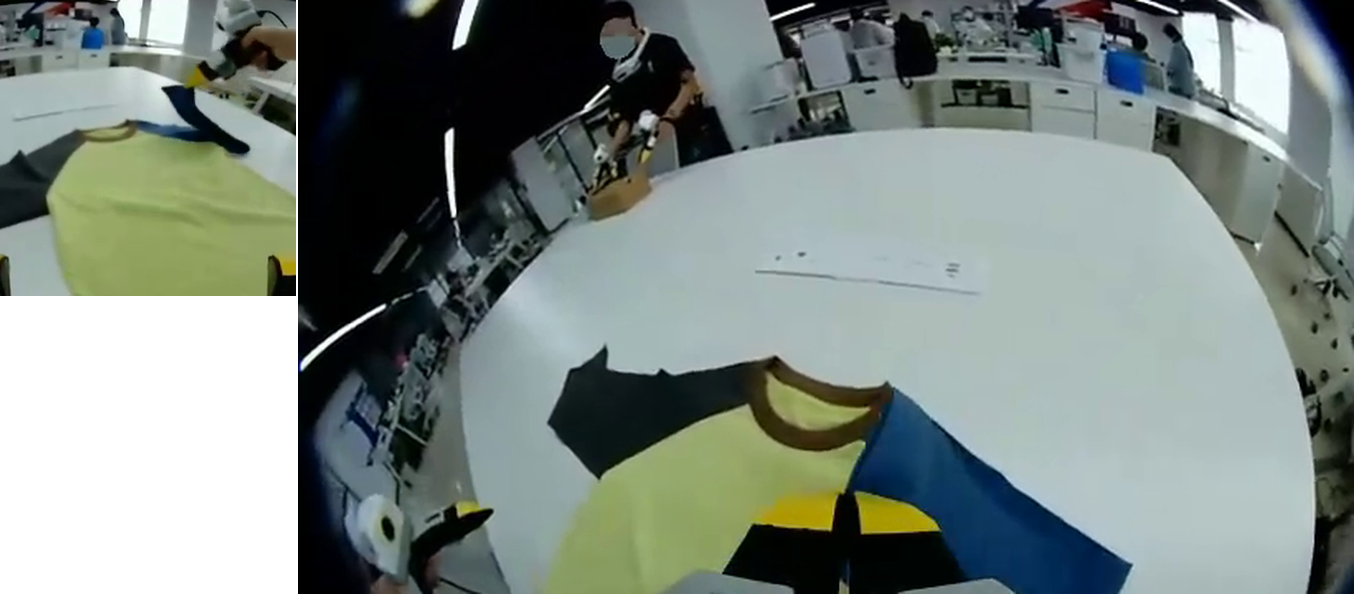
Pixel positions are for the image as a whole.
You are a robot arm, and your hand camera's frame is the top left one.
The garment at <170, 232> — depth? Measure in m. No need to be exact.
0.24 m

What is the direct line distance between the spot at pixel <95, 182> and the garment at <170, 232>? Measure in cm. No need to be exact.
12 cm

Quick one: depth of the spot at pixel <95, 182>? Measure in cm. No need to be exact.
30 cm

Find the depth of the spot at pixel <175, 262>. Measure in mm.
207 mm

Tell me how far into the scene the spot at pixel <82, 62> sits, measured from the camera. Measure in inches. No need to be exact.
90 in

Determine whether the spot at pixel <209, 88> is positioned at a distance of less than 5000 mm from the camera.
yes

